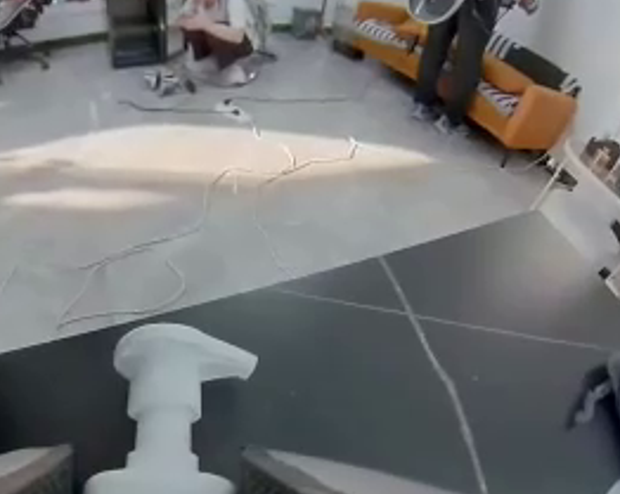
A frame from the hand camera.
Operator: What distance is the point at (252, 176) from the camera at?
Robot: 5.3 ft.
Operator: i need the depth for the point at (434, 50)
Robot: 7.9 ft.
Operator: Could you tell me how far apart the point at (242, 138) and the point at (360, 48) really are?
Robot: 6.1 ft.
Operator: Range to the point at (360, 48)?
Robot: 10.0 ft.
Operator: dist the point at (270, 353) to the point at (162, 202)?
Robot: 4.3 ft.
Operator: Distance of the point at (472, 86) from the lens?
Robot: 7.6 ft.
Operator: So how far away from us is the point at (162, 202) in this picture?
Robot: 4.4 ft.
